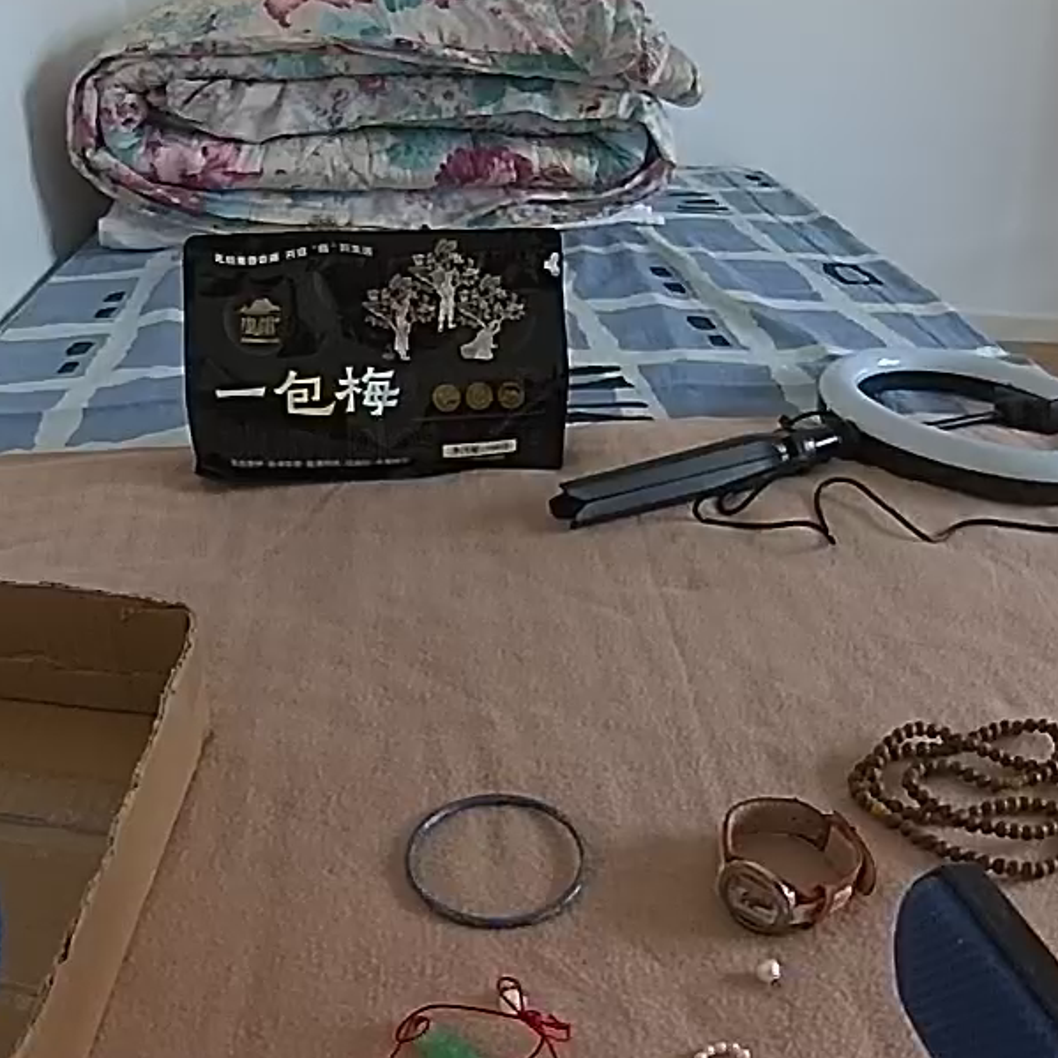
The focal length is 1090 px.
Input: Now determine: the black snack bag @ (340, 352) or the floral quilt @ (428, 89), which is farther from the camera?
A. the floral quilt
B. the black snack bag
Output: A
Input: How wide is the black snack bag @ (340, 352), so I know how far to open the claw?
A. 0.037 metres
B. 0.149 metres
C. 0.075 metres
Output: B
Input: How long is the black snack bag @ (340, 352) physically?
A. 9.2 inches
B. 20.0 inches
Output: A
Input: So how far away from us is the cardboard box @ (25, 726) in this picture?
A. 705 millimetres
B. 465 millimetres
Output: B
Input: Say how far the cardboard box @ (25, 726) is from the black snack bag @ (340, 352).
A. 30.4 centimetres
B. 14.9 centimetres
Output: A
